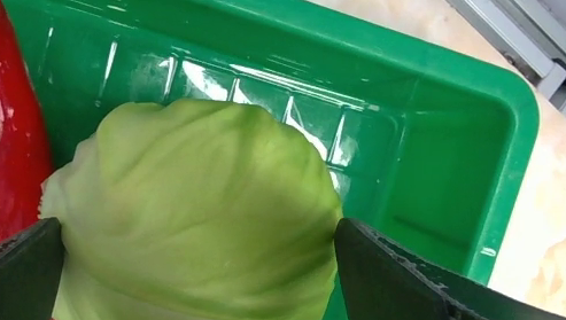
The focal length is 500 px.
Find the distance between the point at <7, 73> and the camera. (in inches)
6.1
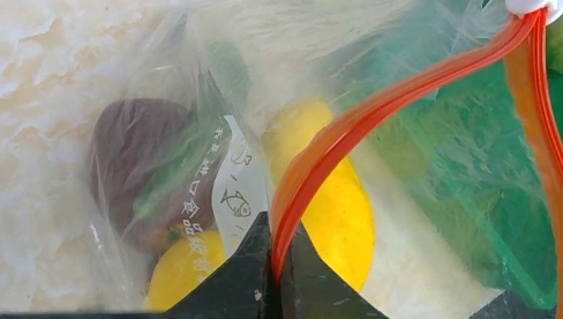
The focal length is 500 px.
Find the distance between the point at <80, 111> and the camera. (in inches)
12.1
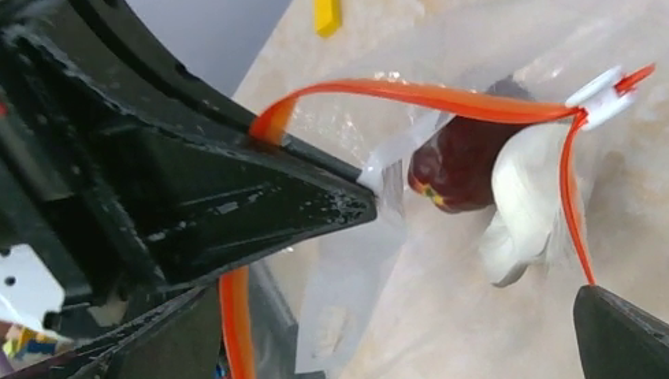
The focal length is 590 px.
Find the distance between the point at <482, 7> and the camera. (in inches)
17.3
